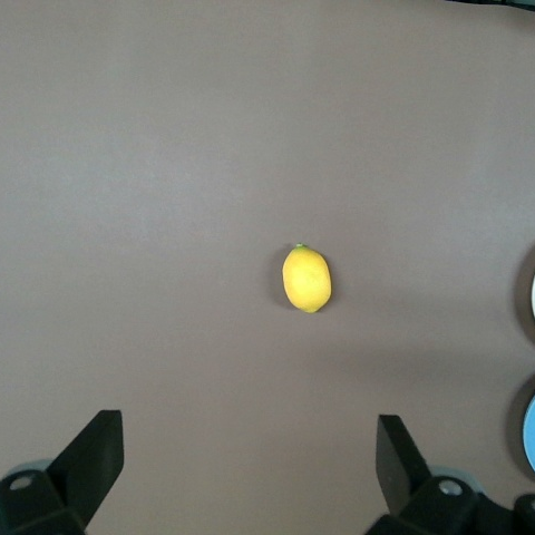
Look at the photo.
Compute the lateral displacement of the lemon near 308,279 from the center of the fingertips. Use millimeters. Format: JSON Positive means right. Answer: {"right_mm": 49}
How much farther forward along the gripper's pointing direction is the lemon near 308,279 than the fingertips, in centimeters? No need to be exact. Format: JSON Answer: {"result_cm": 40}
